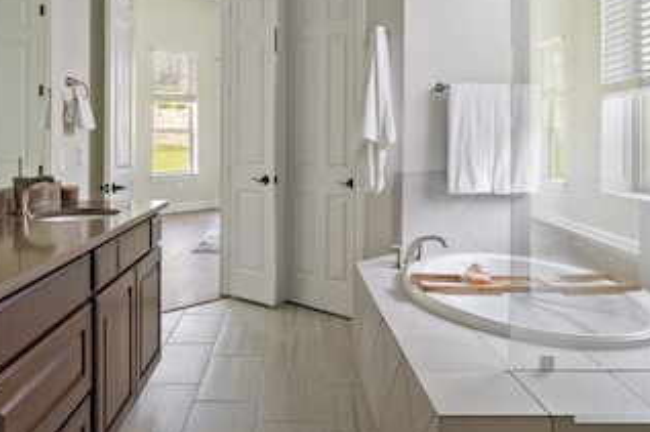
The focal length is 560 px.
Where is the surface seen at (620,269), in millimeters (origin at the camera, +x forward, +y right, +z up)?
(1683, 841, -141)

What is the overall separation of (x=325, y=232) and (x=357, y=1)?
1.49 meters

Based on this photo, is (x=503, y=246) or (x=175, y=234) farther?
(x=175, y=234)

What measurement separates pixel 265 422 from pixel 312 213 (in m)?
1.67

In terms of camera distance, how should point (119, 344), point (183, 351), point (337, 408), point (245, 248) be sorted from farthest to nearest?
point (245, 248) → point (183, 351) → point (337, 408) → point (119, 344)

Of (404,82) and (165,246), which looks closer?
(404,82)

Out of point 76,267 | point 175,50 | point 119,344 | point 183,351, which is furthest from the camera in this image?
point 175,50

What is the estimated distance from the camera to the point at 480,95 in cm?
313

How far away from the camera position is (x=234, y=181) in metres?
3.87

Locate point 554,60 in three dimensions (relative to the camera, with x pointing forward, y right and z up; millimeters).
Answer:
(1848, 759, 524)

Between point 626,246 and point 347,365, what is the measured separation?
1.60 meters

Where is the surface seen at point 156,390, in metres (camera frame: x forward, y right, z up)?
(2.60, -0.76, -0.77)

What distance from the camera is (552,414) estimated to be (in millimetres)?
1499

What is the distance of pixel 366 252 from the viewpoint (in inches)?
136

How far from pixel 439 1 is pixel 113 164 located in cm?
212

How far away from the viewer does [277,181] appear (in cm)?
374

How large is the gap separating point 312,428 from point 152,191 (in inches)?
224

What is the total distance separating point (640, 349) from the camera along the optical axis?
1.57 meters

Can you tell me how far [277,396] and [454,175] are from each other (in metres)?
1.51

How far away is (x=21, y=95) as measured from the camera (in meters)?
2.30

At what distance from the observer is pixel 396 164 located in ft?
10.7

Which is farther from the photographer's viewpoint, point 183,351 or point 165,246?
point 165,246

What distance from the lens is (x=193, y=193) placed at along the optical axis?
25.8 feet
